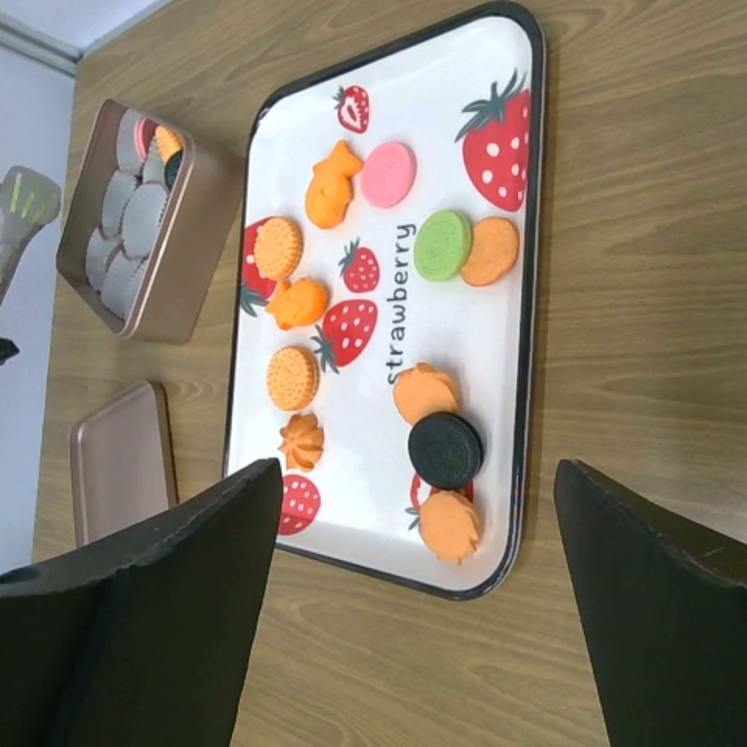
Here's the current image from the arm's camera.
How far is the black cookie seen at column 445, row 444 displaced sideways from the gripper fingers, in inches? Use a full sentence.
Seen from the wrist camera, the black cookie seen at column 445, row 444 is offset from the fingertips by 0.6 in right.

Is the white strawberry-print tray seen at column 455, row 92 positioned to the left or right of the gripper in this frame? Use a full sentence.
From the hand's current position, the white strawberry-print tray seen at column 455, row 92 is to the right.

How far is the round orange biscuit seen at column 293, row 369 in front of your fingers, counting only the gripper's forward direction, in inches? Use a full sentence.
Along the tool axis, the round orange biscuit seen at column 293, row 369 sits beyond the tool tip by 8.1 in.

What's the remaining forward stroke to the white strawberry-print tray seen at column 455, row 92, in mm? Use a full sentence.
The along-axis distance from the fingertips to the white strawberry-print tray seen at column 455, row 92 works out to 308 mm.

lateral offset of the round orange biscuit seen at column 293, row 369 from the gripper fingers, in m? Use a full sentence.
To be in line with the round orange biscuit seen at column 293, row 369, the fingertips should slide 0.092 m left.

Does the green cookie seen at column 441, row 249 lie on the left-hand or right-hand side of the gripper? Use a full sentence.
Relative to my fingers, the green cookie seen at column 441, row 249 is on my right.

